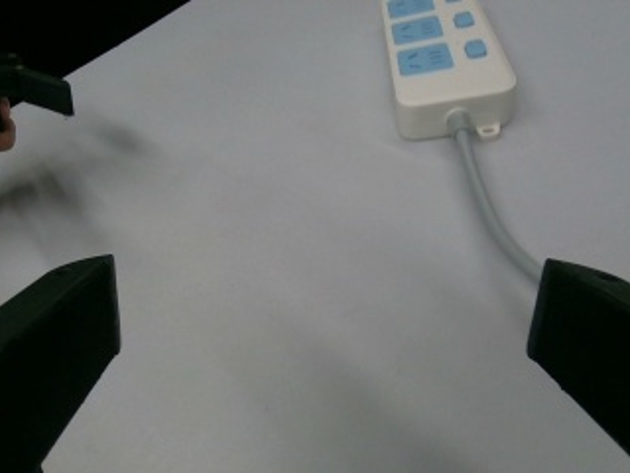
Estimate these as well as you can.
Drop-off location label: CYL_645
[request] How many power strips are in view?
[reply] There is one power strip in view.
[request] What's the length of the vector from point [146, 436] to the strip seen at [441, 60]? [centimetres] A rough figure will do. Answer in JSON.
[reply] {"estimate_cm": 29}
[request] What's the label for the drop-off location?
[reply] CYL_645
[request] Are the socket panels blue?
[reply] Yes, light blue.
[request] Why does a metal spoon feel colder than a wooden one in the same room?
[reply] Metal conducts heat away from your hand faster than wood does.
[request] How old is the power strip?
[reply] The photo can't show how old it is.
